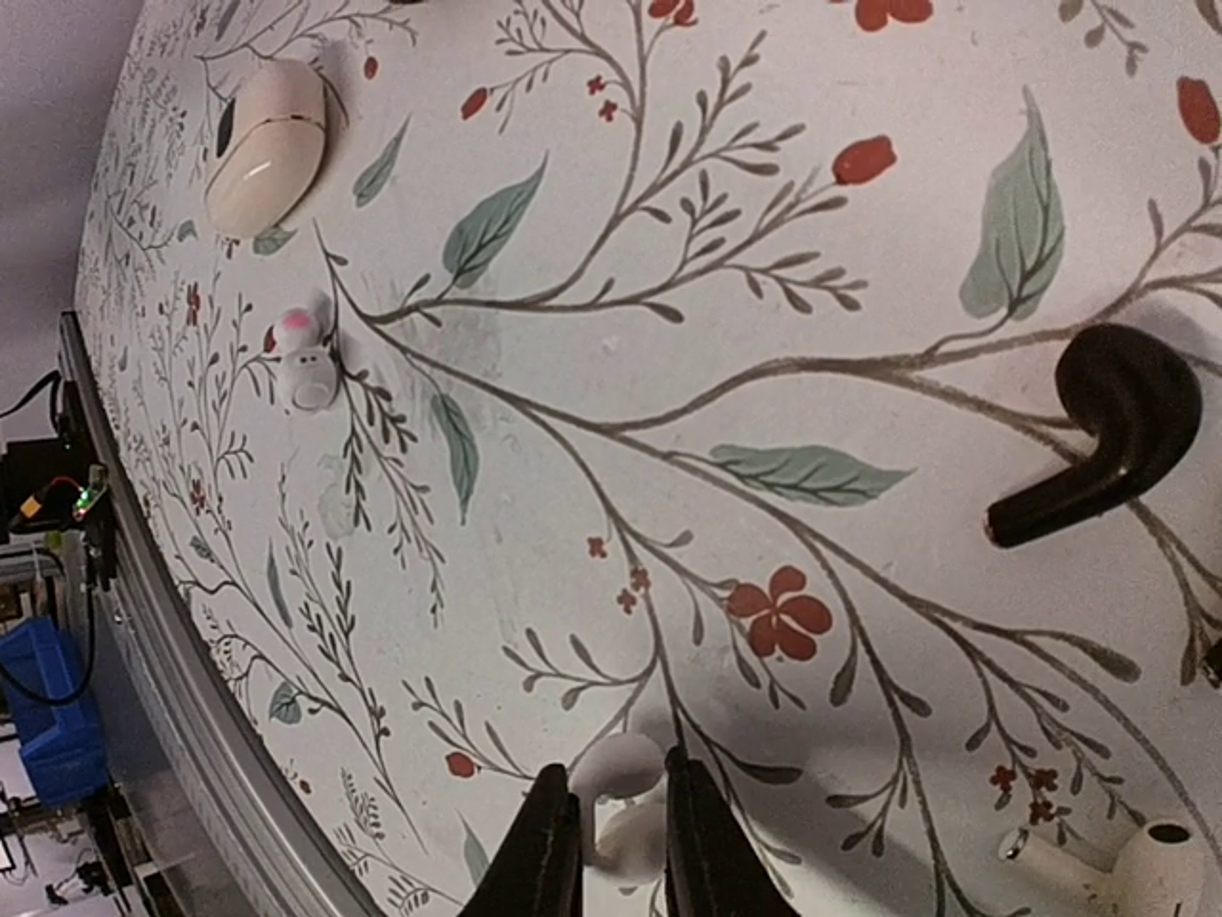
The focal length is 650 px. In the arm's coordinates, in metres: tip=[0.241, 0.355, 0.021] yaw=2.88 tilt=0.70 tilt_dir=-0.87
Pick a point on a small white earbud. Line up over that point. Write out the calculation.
Small white earbud: pixel (615, 770)
Spot straight below the gripper: (670, 750)
Gap right in the image ≈ -0.002 m
Gap up in the image ≈ 0.003 m
Image right, in the arm's axes = (cos(yaw), sin(yaw)) = (cos(2.88), sin(2.88)) = (-0.966, 0.259)
Image up, in the arm's axes = (-sin(yaw), cos(yaw)) = (-0.259, -0.966)
Move = gap right * image right + gap up * image up = -0.002 * (-0.966, 0.259) + 0.003 * (-0.259, -0.966) = (0.001, -0.003) m
Goal = tip + move = (0.241, 0.355) + (0.001, -0.003) = (0.242, 0.352) m
Distance to move = sqrt(0.001^2 + (-0.003)^2) = 0.003 m
Lined up to begin with (within 0.02 m)? 0.003 < 0.02, so yes
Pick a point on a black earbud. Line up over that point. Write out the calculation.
Black earbud: pixel (1098, 430)
Spot straight below the gripper: (670, 750)
Gap right in the image ≈ 0.063 m
Gap up in the image ≈ 0.056 m
Image right, in the arm's axes = (cos(yaw), sin(yaw)) = (cos(2.88), sin(2.88)) = (-0.966, 0.259)
Image up, in the arm's axes = (-sin(yaw), cos(yaw)) = (-0.259, -0.966)
Move = gap right * image right + gap up * image up = 0.063 * (-0.966, 0.259) + 0.056 * (-0.259, -0.966) = (-0.075, -0.038) m
Goal = tip + move = (0.241, 0.355) + (-0.075, -0.038) = (0.166, 0.317) m
Distance to move = sqrt((-0.075)^2 + (-0.038)^2) = 0.084 m
Lined up to begin with (within 0.02 m)? 0.084 >= 0.02, so no
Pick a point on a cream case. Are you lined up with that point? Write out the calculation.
Cream case: pixel (268, 144)
Spot straight below the gripper: (670, 750)
Gap right in the image ≈ -0.102 m
Gap up in the image ≈ 0.132 m
Image right, in the arm's axes = (cos(yaw), sin(yaw)) = (cos(2.88), sin(2.88)) = (-0.966, 0.259)
Image up, in the arm's axes = (-sin(yaw), cos(yaw)) = (-0.259, -0.966)
Move = gap right * image right + gap up * image up = -0.102 * (-0.966, 0.259) + 0.132 * (-0.259, -0.966) = (0.064, -0.154) m
Goal = tip + move = (0.241, 0.355) + (0.064, -0.154) = (0.305, 0.201) m
Distance to move = sqrt(0.064^2 + (-0.154)^2) = 0.167 m
Lined up (within 0.02 m)? 0.167 >= 0.02, so no
